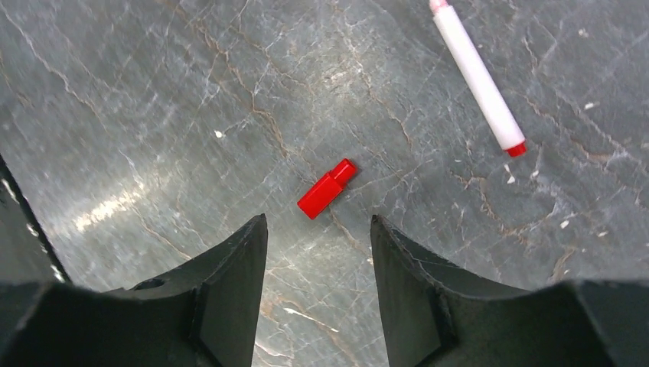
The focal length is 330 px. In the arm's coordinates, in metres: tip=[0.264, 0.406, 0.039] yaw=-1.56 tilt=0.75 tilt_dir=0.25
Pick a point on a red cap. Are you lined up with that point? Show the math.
Red cap: at (327, 187)
Where the gripper would land if lowered vertically: (331, 207)
Gap right in the image ≈ 0.001 m
Gap up in the image ≈ 0.012 m
Image right, in the arm's axes = (cos(yaw), sin(yaw)) = (cos(-1.56), sin(-1.56)) = (0.011, -1.000)
Image up, in the arm's axes = (-sin(yaw), cos(yaw)) = (1.000, 0.011)
Move = gap right · image right + gap up · image up = 0.001 · (0.011, -1.000) + 0.012 · (1.000, 0.011) = (0.012, -0.001) m
Goal = tip + move = (0.264, 0.406) + (0.012, -0.001) = (0.276, 0.405) m
Distance to move = √(0.012² + (-0.001)²) = 0.012 m
Lined up (within 0.02 m)? 0.012 < 0.02, so yes
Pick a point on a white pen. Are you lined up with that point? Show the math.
White pen: at (503, 125)
Where the gripper would land if lowered vertically: (331, 207)
Gap right in the image ≈ 0.078 m
Gap up in the image ≈ 0.042 m
Image right, in the arm's axes = (cos(yaw), sin(yaw)) = (cos(-1.56), sin(-1.56)) = (0.011, -1.000)
Image up, in the arm's axes = (-sin(yaw), cos(yaw)) = (1.000, 0.011)
Move = gap right · image right + gap up · image up = 0.078 · (0.011, -1.000) + 0.042 · (1.000, 0.011) = (0.043, -0.078) m
Goal = tip + move = (0.264, 0.406) + (0.043, -0.078) = (0.307, 0.328) m
Distance to move = √(0.043² + (-0.078)²) = 0.089 m
Lined up (within 0.02 m)? 0.089 ≥ 0.02, so no
